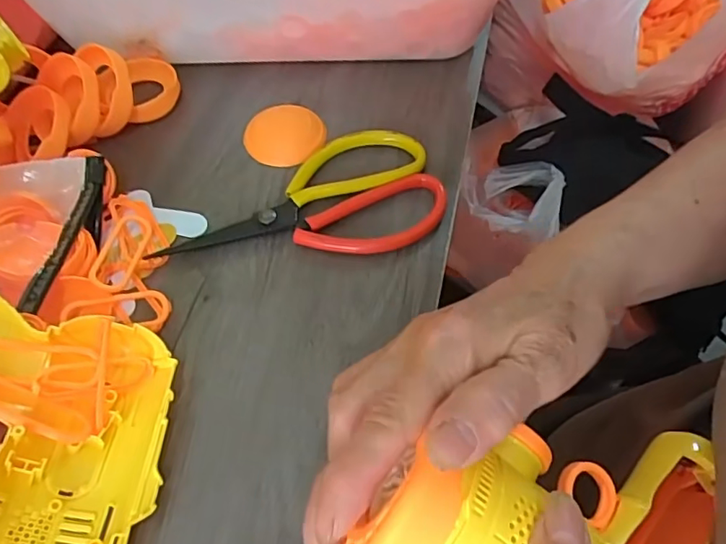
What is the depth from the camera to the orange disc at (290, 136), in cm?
37.4
